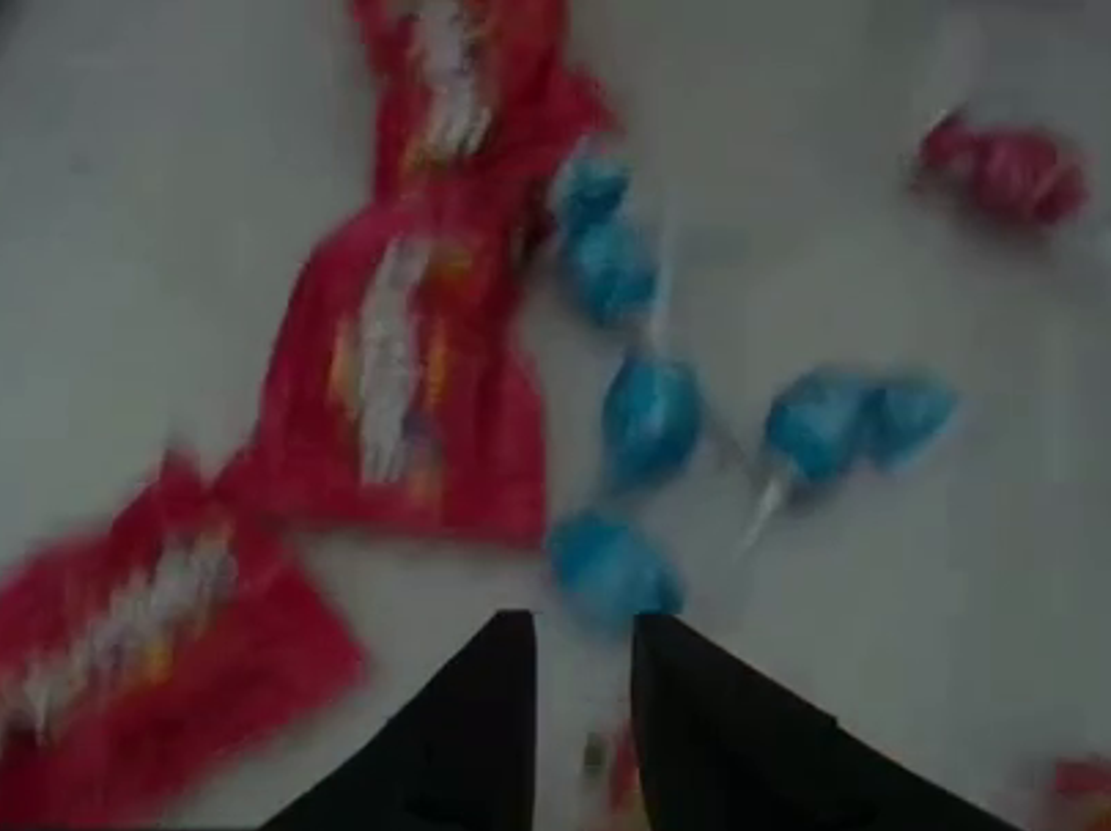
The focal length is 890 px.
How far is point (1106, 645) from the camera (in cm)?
17.2
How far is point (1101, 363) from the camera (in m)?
0.194
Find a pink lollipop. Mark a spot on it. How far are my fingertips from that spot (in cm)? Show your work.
Where the fingertips would meet: at (595, 657), depth: about 11.0 cm
Pink lollipop: at (1002, 171), depth: about 20.2 cm
Ahead = object depth - fingertip depth = 20.2 - 11.0 = 9.2 cm
Right of the fingertips: about 10.2 cm
Down from the fingertips: about -9.5 cm
Distance = sqrt(ahead^2 + right^2 + down^2) = sqrt(9.2^2 + 10.2^2 + (-9.5)^2) = 16.7 cm
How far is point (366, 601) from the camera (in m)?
0.196
